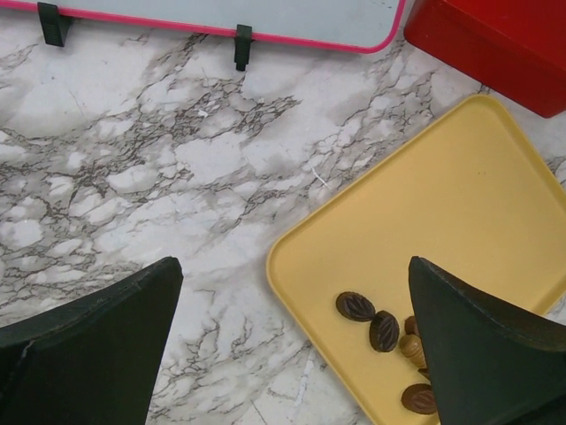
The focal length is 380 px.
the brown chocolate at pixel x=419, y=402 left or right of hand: right
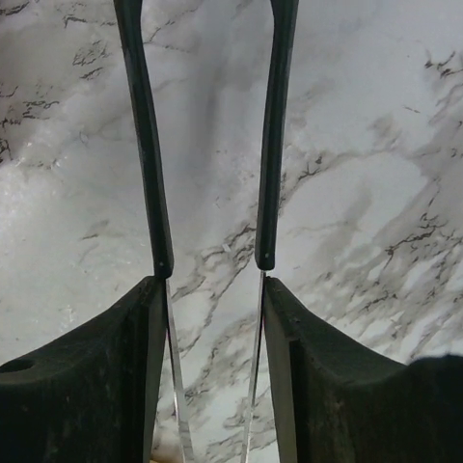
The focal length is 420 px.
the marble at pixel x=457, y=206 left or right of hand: right
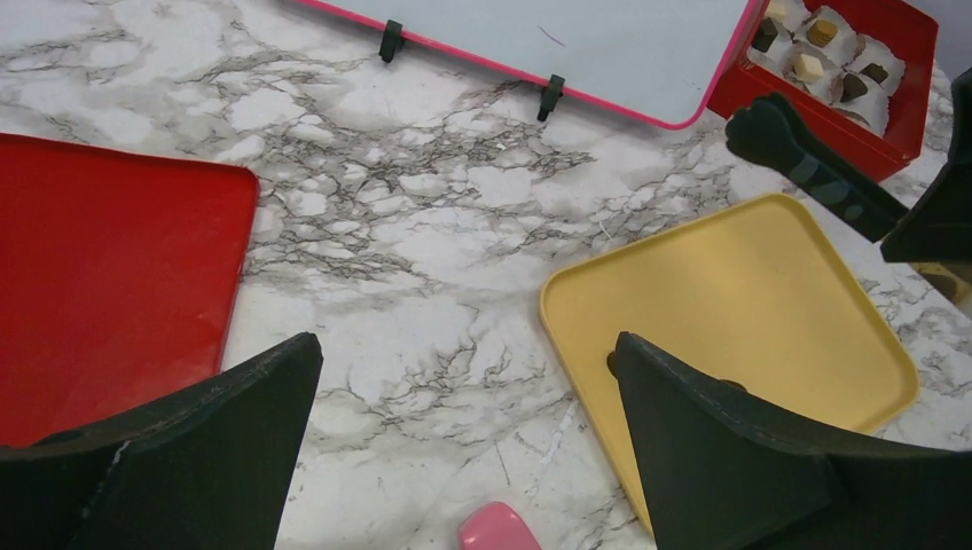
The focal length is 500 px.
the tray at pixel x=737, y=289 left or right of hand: right
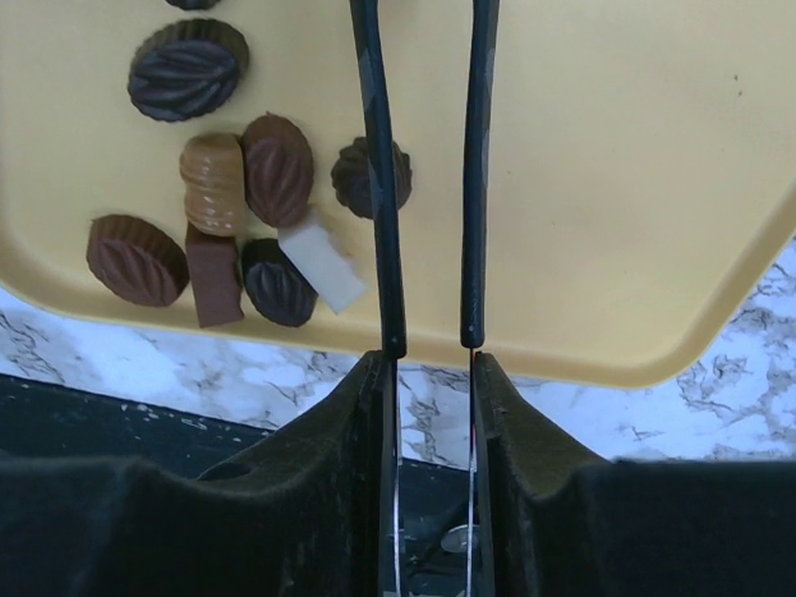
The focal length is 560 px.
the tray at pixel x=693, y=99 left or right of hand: right
